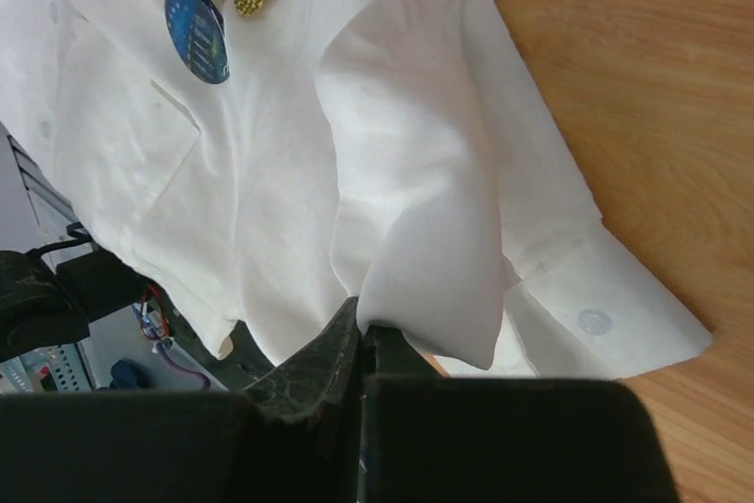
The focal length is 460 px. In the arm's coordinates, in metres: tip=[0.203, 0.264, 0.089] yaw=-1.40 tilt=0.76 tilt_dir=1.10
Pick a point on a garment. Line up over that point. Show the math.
Garment: pixel (361, 173)
Spot straight below the gripper: (478, 233)
Error right in the picture ≈ -0.009 m
Error up in the picture ≈ 0.040 m
Picture right, in the arm's axes = (cos(yaw), sin(yaw)) = (cos(-1.40), sin(-1.40)) = (0.170, -0.985)
Picture up, in the arm's axes = (-sin(yaw), cos(yaw)) = (0.985, 0.170)
Move = error right · picture right + error up · picture up = -0.009 · (0.170, -0.985) + 0.040 · (0.985, 0.170) = (0.038, 0.016) m
Target = tip + move = (0.203, 0.264) + (0.038, 0.016) = (0.241, 0.280) m
Length of the move = √(0.038² + 0.016²) = 0.041 m
Lined up already (within 0.02 m)? 0.041 ≥ 0.02, so no
